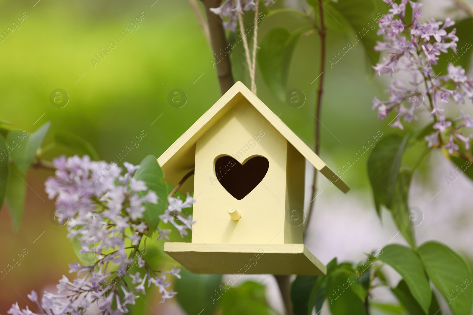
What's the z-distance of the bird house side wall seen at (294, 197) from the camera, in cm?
37.2 cm
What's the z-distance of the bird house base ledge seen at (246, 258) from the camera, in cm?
33.6 cm
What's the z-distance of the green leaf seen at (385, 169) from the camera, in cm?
41.2 cm
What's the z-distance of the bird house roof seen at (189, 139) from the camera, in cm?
35.0 cm
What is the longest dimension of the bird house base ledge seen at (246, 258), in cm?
9.7 cm
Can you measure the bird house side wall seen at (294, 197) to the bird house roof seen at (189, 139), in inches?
3.2 in
